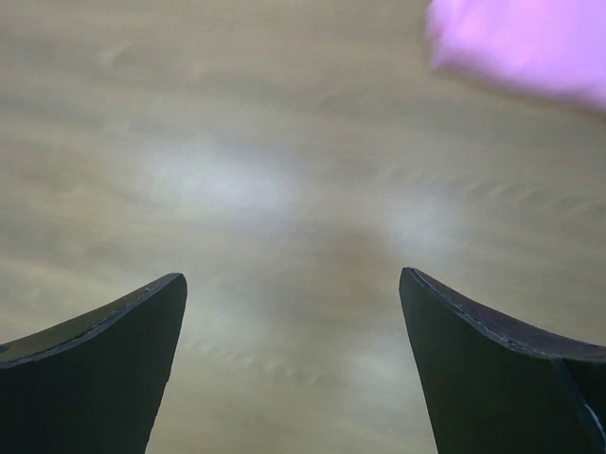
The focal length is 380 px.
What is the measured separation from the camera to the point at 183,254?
0.39 metres

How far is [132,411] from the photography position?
0.337 ft

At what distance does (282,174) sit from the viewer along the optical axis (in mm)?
368

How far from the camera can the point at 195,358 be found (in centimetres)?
38.3

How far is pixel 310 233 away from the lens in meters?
0.36

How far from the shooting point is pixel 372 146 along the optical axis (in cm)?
35.1

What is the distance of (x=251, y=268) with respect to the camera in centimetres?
37.3

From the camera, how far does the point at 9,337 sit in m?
0.43

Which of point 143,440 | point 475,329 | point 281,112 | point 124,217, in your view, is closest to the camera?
point 475,329

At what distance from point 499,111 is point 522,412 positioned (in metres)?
0.33

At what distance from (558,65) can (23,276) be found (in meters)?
0.58

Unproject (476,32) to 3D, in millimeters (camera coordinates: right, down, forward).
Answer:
(150, -173, 324)

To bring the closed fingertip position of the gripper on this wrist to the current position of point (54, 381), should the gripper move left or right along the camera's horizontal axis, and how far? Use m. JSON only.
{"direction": "left", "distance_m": 0.043}

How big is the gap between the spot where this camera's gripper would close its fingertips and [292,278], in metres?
0.22

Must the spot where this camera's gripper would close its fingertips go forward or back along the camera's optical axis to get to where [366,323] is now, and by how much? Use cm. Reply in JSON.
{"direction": "forward", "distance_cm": 20.2}

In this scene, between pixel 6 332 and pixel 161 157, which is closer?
pixel 161 157

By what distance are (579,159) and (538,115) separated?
0.165ft

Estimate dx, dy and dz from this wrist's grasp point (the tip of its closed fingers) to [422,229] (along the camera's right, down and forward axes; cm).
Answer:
(11.3, -2.0, 19.3)

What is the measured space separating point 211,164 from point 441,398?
0.33 meters

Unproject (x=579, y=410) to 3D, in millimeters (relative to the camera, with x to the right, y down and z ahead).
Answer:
(41, 27, 55)

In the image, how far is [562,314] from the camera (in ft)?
1.05

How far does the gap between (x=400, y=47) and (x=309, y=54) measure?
0.09m

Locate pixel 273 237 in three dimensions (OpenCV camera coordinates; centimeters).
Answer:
(-3.1, 0.8, 36.9)

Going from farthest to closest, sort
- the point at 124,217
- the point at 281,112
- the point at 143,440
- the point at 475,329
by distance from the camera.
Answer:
the point at 124,217 > the point at 281,112 > the point at 143,440 > the point at 475,329

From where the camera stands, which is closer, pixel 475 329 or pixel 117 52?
pixel 475 329

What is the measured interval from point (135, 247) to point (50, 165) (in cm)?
14.2
